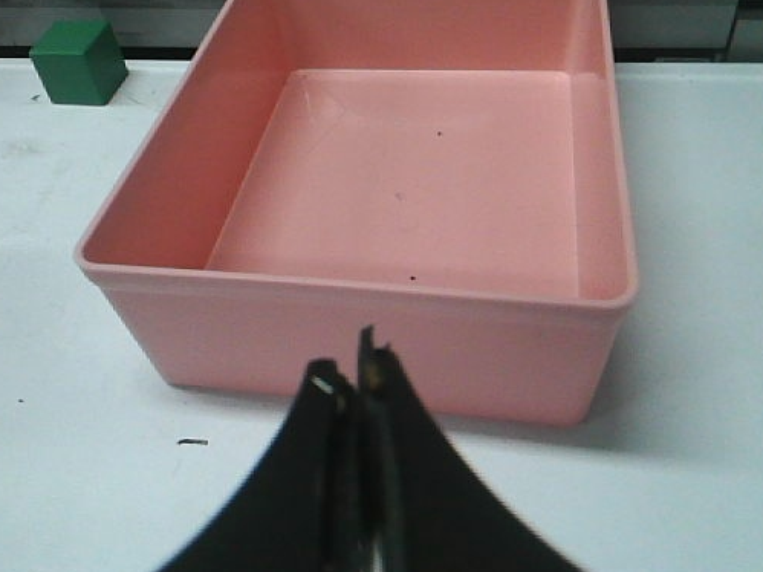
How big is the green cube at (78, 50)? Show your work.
Actual size ~ 6.6 cm
Edges: (78, 20), (78, 103)
Size in pixels = 103 - 20 = 83 px
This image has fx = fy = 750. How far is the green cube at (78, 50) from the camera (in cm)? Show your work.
Distance from the camera = focal length * actual size / size in pixels = 750 * 6.6 / 83 = 59.6 cm
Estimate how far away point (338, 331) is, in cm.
33.3
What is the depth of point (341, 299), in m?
0.314
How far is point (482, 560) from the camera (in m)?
0.065
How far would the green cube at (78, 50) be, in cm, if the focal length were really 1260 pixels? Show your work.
Distance from the camera = focal length * actual size / size in pixels = 1260 * 6.6 / 83 = 100.2 cm
